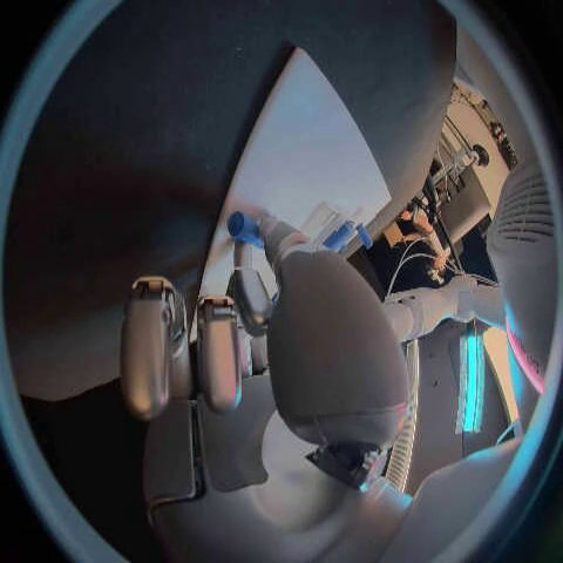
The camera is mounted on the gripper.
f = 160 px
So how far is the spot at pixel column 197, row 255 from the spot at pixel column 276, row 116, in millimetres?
~97 millimetres
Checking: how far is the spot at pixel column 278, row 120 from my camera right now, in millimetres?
~65 millimetres
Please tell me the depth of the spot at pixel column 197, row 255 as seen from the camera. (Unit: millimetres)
~118 millimetres
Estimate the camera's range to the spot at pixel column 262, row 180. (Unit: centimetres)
~9.3 centimetres
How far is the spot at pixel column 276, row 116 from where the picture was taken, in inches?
~2.5 inches
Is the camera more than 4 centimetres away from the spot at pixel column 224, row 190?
yes
